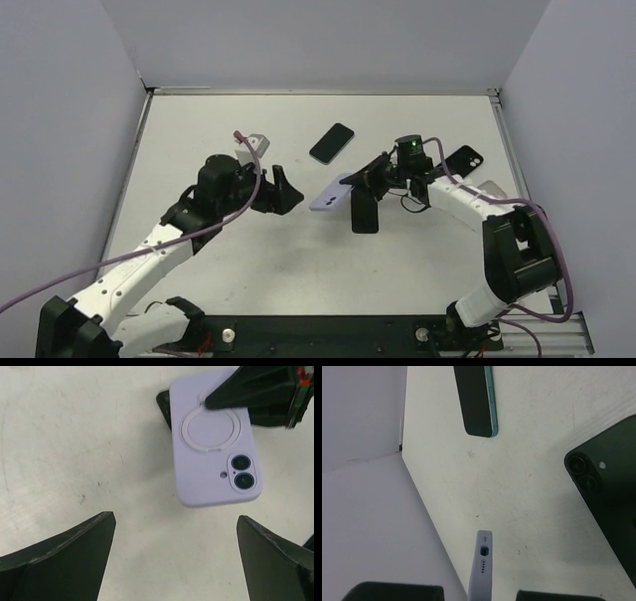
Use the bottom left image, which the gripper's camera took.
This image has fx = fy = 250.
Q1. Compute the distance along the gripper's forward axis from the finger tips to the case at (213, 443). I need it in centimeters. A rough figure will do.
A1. 10 cm.

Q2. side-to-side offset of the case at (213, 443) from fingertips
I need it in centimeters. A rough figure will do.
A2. Right 3 cm.

